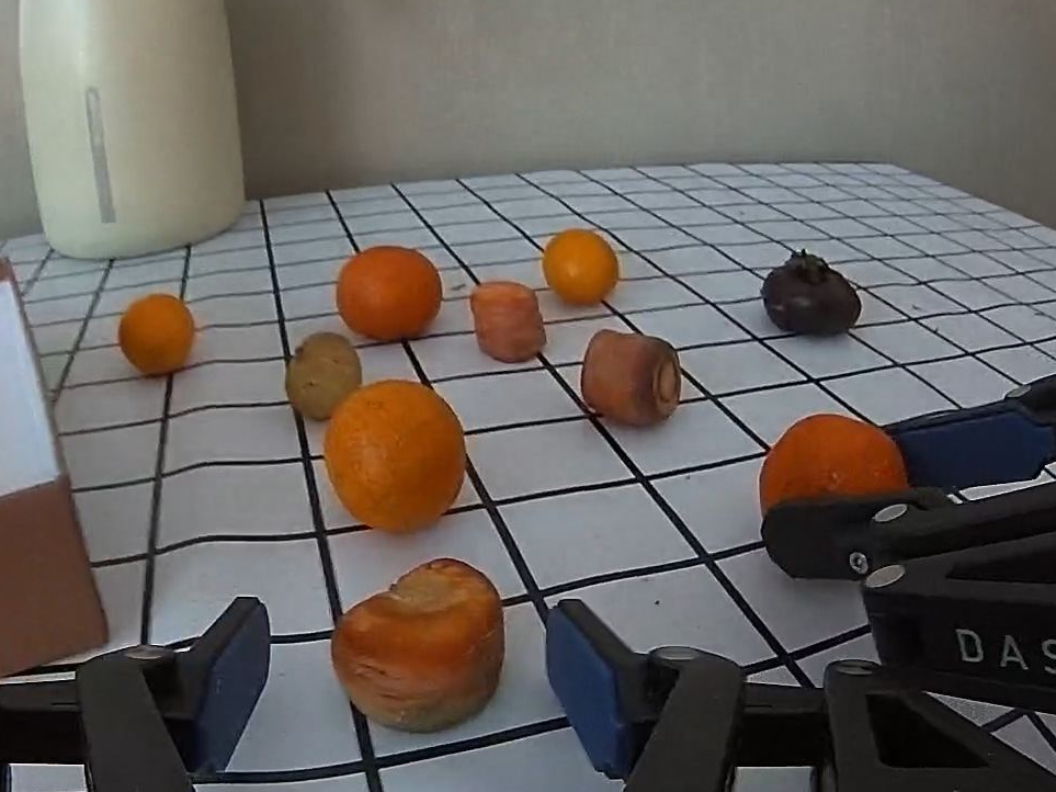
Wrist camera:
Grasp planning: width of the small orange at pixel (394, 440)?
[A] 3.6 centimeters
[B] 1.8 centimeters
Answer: A
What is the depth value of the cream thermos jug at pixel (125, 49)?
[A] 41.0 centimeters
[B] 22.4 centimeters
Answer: A
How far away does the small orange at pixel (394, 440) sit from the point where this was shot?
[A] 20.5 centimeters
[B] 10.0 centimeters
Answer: A
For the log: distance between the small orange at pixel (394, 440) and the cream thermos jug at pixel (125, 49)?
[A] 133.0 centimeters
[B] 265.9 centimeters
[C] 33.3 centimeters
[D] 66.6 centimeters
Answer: C
